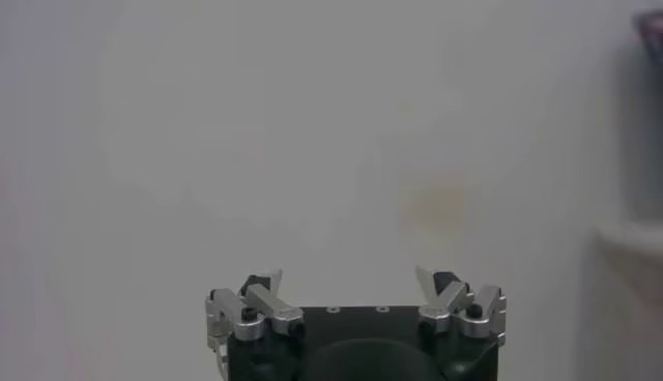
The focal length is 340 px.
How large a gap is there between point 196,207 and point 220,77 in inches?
7.15

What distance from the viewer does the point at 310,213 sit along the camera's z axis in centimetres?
46.4

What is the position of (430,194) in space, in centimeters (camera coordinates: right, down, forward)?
(13.0, -0.4, 46.3)

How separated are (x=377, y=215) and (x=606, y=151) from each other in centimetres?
32.4

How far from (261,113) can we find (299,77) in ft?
0.235

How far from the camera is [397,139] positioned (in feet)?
1.515

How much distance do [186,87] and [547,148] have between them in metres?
0.501

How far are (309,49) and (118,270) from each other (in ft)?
1.339

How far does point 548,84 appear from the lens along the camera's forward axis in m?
0.458

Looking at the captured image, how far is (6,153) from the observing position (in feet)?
1.583

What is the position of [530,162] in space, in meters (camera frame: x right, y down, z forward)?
(0.267, -0.047, 0.461)

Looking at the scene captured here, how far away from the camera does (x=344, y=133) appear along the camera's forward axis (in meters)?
0.463

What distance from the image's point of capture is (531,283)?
18.27 inches

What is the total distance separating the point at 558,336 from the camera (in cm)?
46.5

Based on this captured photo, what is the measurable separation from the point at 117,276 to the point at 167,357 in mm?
134

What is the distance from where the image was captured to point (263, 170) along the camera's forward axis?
1.523ft

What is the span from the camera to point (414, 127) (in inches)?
18.16

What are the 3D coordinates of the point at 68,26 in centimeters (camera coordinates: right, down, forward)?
(-37.2, -23.9, 47.3)
